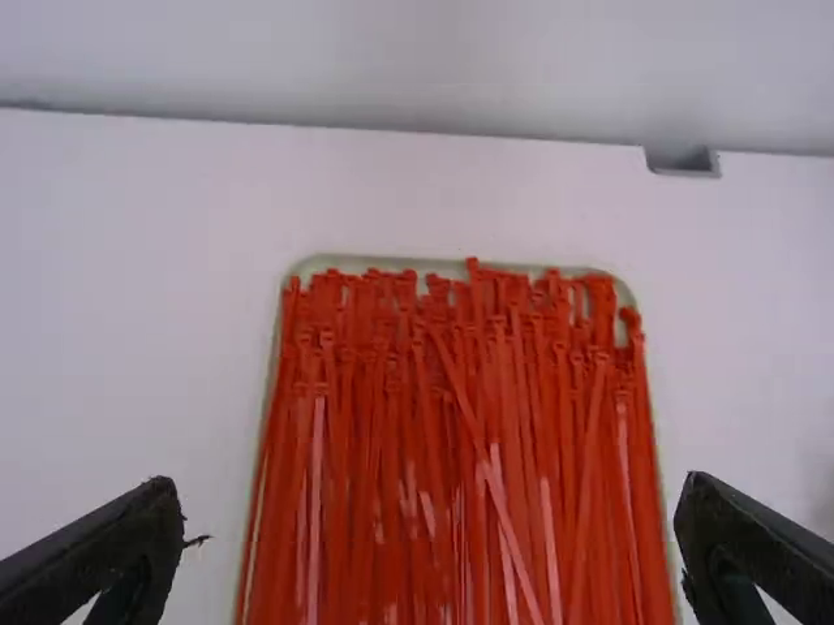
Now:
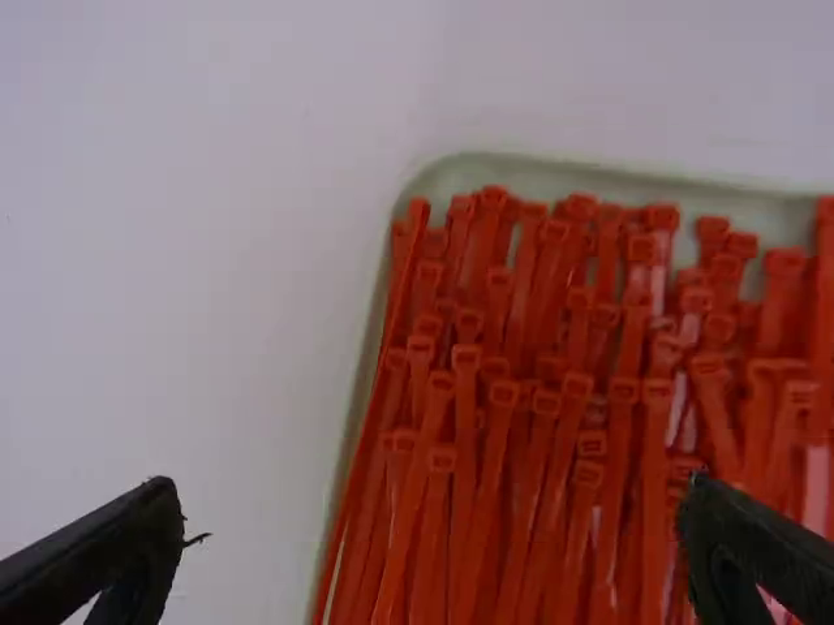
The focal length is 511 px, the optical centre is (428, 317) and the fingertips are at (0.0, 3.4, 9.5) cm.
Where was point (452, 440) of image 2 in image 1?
[325, 380]
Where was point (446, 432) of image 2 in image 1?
[321, 377]
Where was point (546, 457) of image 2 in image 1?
[372, 383]
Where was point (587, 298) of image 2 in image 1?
[381, 311]
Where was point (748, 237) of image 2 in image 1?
[446, 279]
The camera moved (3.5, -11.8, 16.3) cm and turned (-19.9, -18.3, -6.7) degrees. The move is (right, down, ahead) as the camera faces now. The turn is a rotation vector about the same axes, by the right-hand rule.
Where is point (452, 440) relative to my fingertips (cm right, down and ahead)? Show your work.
In image 1: (325, 380)
Lens distortion: small
Without the rotation = (325, 380) rotated by (19.9, 18.3, 6.7) degrees = (495, 197)
Shift in y = 197 - 440 = -243 px
Pixels from centre = 197 - 317 = -120 px
Depth = (focal length * move down - pixels from centre * move ahead) / shift = (511 * (-11.8) - (-120) * 16.3) / (-243) = (-6029.8 - (-1956)) / (-243) = -4073.8 / (-243) = 16.8 cm
Right of the camera = (x - centre x) * depth / focal length = (452 - 428) * 16.8 / 511 = 0.8 cm
Down from the camera = (y - centre y) * depth / focal length = (440 - 317) * 16.8 / 511 = 4.0 cm
From the fingertips = (right, down, depth) - fingertips = (0.8, 4.0, 16.8) - (0.0, 3.4, 9.5) = (0.8, 0.6, 7.3) cm
If I closed now, would that point be between the fingertips? no
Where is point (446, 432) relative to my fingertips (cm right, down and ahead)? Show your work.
In image 1: (321, 377)
Lens distortion: small
Without the rotation = (321, 377) rotated by (19.9, 18.3, 6.7) degrees = (491, 193)
Shift in y = 193 - 432 = -239 px
Pixels from centre = 193 - 317 = -124 px
Depth = (focal length * move down - pixels from centre * move ahead) / shift = (511 * (-11.8) - (-124) * 16.3) / (-239) = (-6029.8 - (-2021.2)) / (-239) = -4008.6 / (-239) = 16.8 cm
Right of the camera = (x - centre x) * depth / focal length = (446 - 428) * 16.8 / 511 = 0.6 cm
Down from the camera = (y - centre y) * depth / focal length = (432 - 317) * 16.8 / 511 = 3.8 cm
From the fingertips = (right, down, depth) - fingertips = (0.6, 3.8, 16.8) - (0.0, 3.4, 9.5) = (0.6, 0.4, 7.3) cm
If I closed now, would that point be between the fingertips? no
